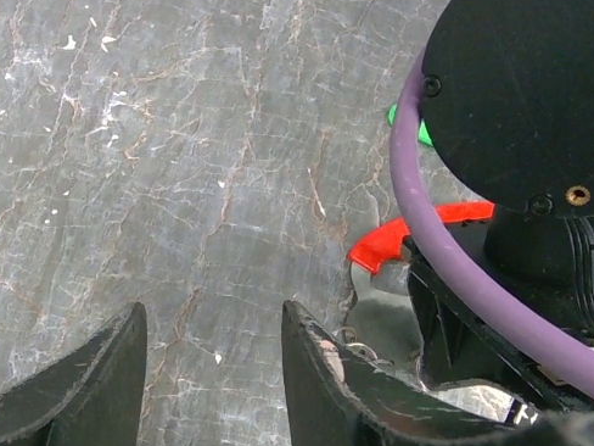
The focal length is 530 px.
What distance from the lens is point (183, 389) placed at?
0.286 meters

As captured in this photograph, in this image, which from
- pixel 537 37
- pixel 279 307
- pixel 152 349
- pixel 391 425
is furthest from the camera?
pixel 279 307

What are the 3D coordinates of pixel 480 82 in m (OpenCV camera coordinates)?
(0.038, -0.030, 0.120)

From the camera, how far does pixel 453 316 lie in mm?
237

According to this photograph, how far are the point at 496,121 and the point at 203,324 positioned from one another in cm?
21.8

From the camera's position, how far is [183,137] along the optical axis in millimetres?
332

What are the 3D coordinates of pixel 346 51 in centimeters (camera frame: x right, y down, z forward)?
(3.2, -11.6, 37.2)

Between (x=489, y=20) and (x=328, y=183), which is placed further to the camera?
(x=328, y=183)

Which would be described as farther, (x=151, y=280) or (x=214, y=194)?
(x=214, y=194)

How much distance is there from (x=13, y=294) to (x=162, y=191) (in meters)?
0.107

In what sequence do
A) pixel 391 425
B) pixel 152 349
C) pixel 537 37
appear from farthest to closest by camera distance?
pixel 152 349, pixel 537 37, pixel 391 425

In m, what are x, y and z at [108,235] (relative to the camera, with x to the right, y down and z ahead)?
(-0.113, 0.008, 0.304)

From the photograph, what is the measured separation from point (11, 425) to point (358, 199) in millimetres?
289

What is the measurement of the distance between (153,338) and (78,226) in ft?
0.269

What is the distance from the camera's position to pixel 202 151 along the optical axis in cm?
33.1

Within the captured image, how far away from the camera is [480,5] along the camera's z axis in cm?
11.5

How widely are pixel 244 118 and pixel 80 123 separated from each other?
0.344ft

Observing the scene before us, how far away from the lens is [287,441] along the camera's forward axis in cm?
28.9

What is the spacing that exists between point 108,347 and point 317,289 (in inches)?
8.72

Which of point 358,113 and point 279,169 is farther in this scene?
point 358,113

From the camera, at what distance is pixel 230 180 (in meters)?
0.329

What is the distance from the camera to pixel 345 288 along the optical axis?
0.321m

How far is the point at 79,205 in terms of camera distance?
0.307 meters
